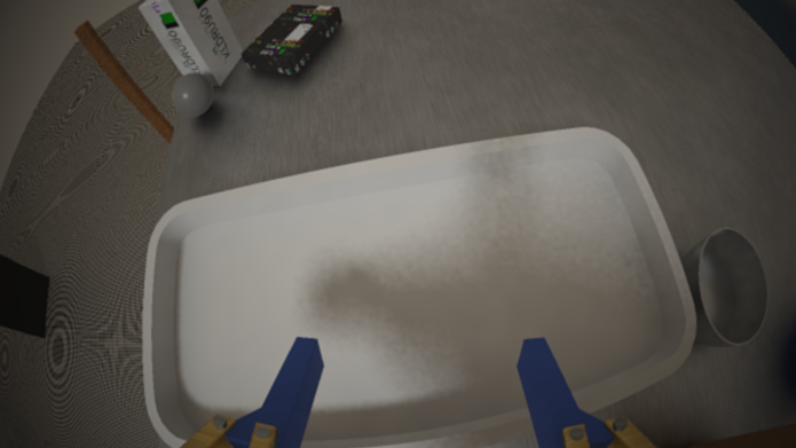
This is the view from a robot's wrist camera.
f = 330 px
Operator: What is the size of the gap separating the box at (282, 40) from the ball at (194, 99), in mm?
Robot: 38
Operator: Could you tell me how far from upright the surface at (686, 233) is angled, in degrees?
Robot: 90
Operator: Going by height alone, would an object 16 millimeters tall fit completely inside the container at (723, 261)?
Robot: yes
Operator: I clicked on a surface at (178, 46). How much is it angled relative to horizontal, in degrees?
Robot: 90
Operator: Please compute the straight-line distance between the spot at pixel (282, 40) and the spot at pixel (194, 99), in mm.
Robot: 94
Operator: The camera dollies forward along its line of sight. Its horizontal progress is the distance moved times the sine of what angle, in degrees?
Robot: 23
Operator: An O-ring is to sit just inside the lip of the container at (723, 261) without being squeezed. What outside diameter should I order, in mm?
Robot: 72
